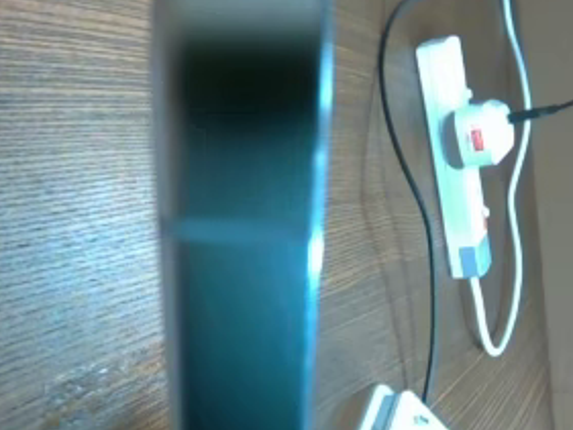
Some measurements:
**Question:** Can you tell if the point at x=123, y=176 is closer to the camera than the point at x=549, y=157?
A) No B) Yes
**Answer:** B

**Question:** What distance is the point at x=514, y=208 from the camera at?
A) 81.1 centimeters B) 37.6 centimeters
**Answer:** A

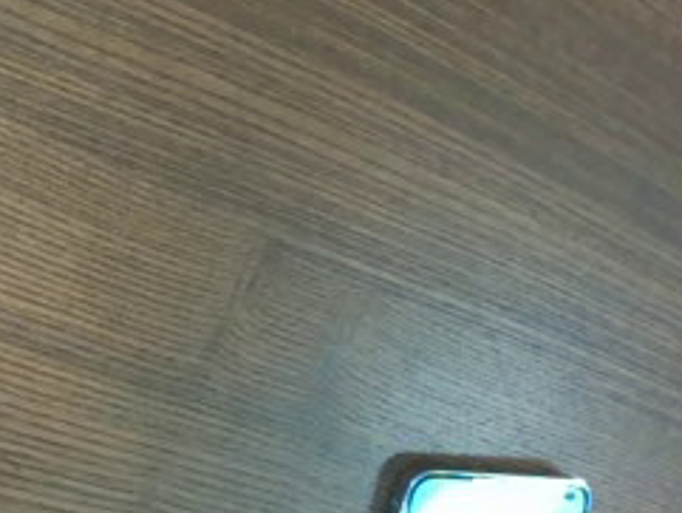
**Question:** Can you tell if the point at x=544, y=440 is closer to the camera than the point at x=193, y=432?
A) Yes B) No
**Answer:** B

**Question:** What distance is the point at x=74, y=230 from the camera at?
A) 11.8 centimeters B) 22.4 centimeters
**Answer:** B

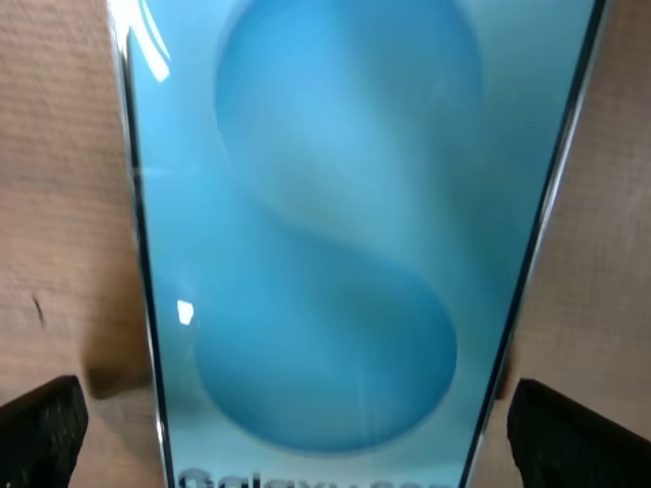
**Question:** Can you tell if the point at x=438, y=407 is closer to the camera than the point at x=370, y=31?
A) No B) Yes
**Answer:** A

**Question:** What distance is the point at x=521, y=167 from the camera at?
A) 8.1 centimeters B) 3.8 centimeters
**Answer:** A

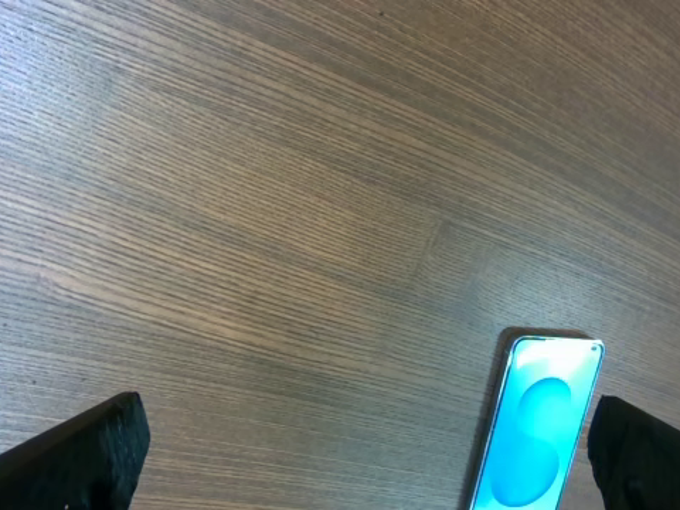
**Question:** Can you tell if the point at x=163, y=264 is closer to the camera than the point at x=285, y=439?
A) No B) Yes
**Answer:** B

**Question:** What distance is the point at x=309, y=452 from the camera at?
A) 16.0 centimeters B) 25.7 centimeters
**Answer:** B

